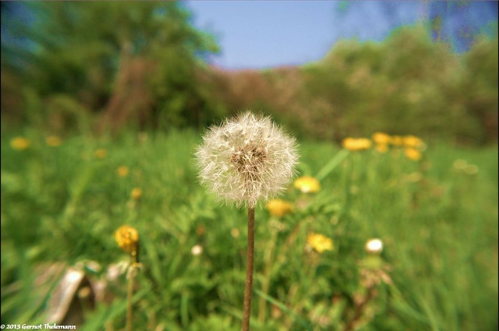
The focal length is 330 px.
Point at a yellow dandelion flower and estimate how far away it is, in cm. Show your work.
Pixel: (356, 143)
Endpoints: (341, 143), (371, 144)
Span in the image = √((371 − 341)² + (144 − 143)²) = 30 px
Physical span ≈ 3.7 cm
Depth = focal length × physical span ÷ span in the image = 330 × 3.7 ÷ 30 = 40.7 cm
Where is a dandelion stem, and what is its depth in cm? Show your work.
Pixel: (249, 269)
Endpoints: (246, 330), (252, 208)
Span in the image = √((252 − 246)² + (330 − 208)²) = 122 px
Physical span ≈ 4.9 cm
Depth = focal length × physical span ÷ span in the image = 330 × 4.9 ÷ 122 = 13.3 cm
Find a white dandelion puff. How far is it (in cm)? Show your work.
Pixel: (246, 159)
Endpoints: (198, 166), (296, 152)
Span in the image = √((296 − 198)² + (166 − 152)²) = 99 px
Physical span ≈ 4.5 cm
Depth = focal length × physical span ÷ span in the image = 330 × 4.5 ÷ 99 = 15.0 cm
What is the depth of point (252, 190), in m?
0.14
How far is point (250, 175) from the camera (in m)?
0.15
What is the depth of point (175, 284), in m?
0.24
